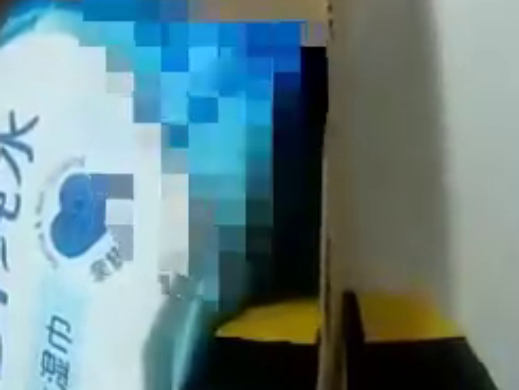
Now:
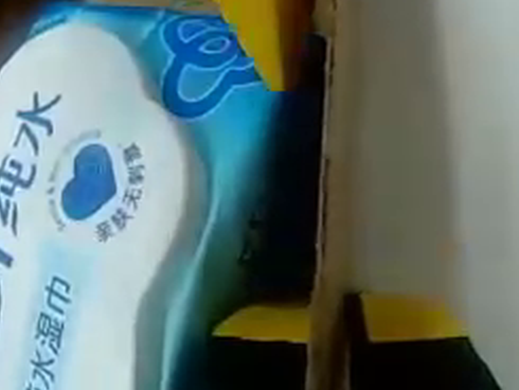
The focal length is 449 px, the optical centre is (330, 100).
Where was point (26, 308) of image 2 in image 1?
[28, 345]
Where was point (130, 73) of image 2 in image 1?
[110, 89]
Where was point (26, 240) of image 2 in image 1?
[19, 276]
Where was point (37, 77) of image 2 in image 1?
[11, 94]
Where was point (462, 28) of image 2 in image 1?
[456, 13]
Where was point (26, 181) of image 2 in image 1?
[11, 212]
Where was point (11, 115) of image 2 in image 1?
out of view
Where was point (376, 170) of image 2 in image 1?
[368, 166]
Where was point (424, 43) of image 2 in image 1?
[417, 29]
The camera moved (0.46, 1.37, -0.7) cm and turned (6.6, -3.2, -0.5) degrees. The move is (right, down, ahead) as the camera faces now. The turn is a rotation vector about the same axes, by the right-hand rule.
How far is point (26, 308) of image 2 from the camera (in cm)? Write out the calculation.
Match in image 1: (28, 345)
Lens distortion: too large to triangulate
Depth ≈ 7.0 cm
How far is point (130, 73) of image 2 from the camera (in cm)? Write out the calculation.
Match in image 1: (110, 89)
Lens distortion: too large to triangulate
Depth ≈ 9.4 cm
